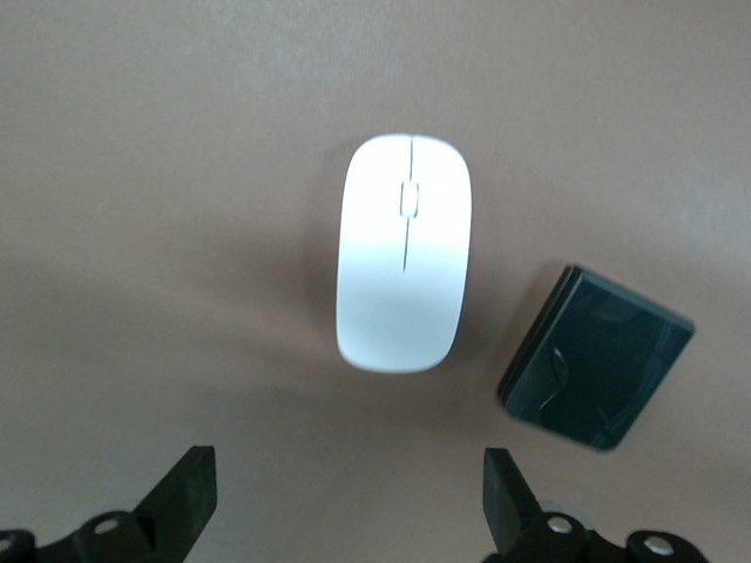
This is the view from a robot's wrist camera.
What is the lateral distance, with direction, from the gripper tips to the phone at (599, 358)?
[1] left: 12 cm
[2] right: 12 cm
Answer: [2] right: 12 cm
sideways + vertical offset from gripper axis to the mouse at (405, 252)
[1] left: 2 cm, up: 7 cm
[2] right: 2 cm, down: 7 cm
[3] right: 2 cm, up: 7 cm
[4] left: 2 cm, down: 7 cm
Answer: [3] right: 2 cm, up: 7 cm
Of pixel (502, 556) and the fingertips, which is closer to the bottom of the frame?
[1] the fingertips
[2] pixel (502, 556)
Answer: [2] pixel (502, 556)
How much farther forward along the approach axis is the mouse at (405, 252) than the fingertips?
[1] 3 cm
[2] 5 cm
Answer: [2] 5 cm
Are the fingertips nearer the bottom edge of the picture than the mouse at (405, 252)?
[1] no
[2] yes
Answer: [2] yes
